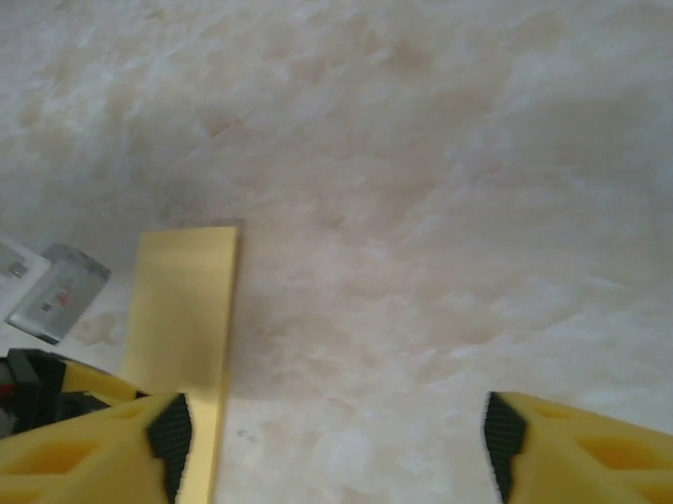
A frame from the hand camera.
**Question:** What's the camera depth reading for the surface at [580, 307], in cm?
**Answer:** 21.9 centimeters

**Question:** I'd like the distance from the camera to the surface at [592, 35]. Measure in cm.
**Answer:** 25.1 centimeters

**Question:** distance from camera to the surface at [594, 275], in cm?
**Answer:** 22.0 centimeters

**Question:** How far apart, point to point, are the surface at [592, 35] and the surface at [594, 275], in cm?
**Answer:** 15.0 centimeters

**Question:** The surface at [285, 320] is how far from the camera, in cm?
**Answer:** 28.0 centimeters

**Question:** Could you check which is nearer to the camera, the surface at [196, 443] or the surface at [633, 120]?
**Answer:** the surface at [633, 120]

**Question:** In this picture, how far from the camera is the surface at [278, 294], in cm?
**Answer:** 28.7 centimeters

